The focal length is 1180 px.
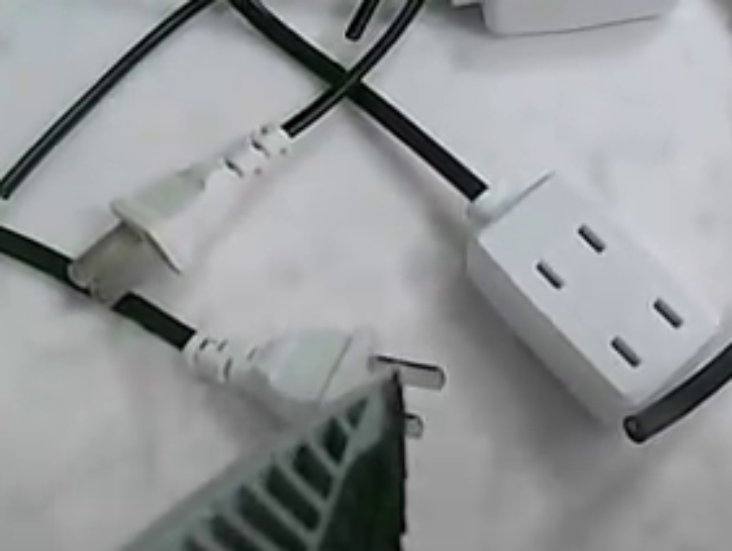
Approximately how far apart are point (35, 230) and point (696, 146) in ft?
0.439

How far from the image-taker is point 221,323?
228 millimetres

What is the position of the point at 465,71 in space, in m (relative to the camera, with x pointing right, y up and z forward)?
(0.021, 0.043, 0.247)

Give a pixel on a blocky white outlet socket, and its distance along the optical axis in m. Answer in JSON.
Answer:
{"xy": [593, 297], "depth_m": 0.212}

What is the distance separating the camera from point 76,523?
0.217 meters

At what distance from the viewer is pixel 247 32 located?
25.5 cm

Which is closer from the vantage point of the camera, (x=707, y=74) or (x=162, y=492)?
(x=162, y=492)

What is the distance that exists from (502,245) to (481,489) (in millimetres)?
44

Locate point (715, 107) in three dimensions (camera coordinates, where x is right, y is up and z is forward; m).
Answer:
(0.072, 0.035, 0.239)

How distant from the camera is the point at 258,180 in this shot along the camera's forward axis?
23.6 centimetres

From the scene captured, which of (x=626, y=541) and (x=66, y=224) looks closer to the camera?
(x=626, y=541)

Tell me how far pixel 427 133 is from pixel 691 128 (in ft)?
0.180

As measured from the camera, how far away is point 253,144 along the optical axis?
23.3 cm

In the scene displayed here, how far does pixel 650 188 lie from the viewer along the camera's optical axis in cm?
23.3

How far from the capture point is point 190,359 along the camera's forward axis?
0.224 m

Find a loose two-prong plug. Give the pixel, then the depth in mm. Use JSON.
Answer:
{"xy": [320, 365], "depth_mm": 216}

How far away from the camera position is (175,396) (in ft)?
0.735
